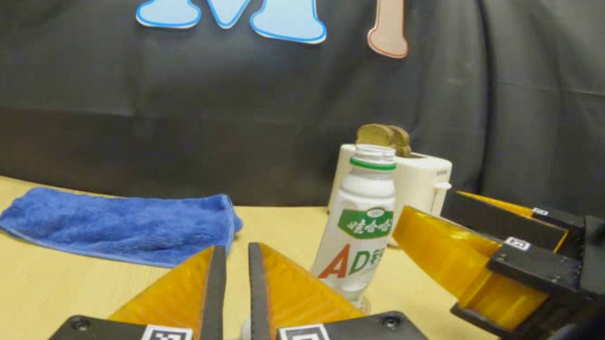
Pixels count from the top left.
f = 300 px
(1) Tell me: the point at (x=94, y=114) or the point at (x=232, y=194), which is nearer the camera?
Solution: the point at (x=94, y=114)
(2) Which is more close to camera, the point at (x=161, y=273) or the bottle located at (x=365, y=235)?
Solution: the bottle located at (x=365, y=235)
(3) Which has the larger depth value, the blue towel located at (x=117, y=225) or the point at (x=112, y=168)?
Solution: the point at (x=112, y=168)
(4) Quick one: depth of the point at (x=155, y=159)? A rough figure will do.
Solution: 52 centimetres
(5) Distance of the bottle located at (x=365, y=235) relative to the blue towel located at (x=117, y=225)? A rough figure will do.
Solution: 34 centimetres
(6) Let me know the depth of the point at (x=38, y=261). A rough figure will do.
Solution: 24 centimetres
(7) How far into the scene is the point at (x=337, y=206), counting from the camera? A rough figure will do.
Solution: 24 centimetres
